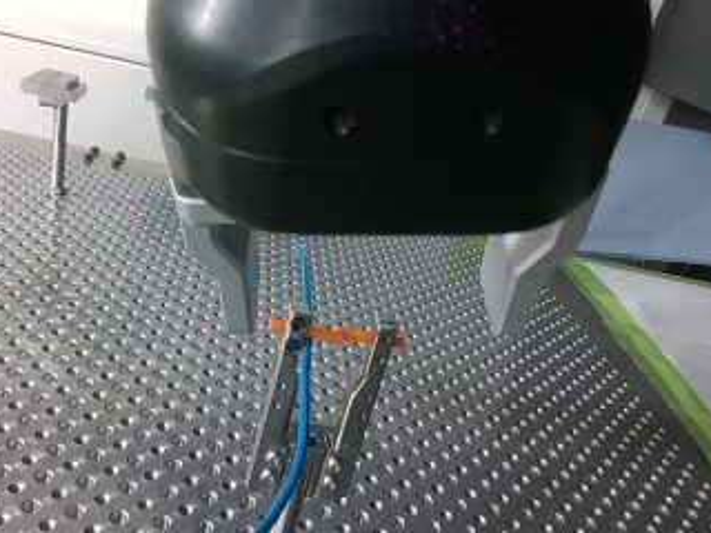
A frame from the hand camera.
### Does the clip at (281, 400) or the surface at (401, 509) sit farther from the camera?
The surface at (401, 509) lies farther out.

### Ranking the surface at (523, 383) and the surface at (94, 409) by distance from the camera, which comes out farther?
That would be the surface at (523, 383).

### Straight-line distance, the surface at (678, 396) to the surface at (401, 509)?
The distance is about 32.7 centimetres.

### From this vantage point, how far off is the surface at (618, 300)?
About 75.9 centimetres.

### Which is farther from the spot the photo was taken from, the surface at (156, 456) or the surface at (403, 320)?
The surface at (403, 320) is further away.

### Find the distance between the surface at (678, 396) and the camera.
That's 57.9 centimetres.

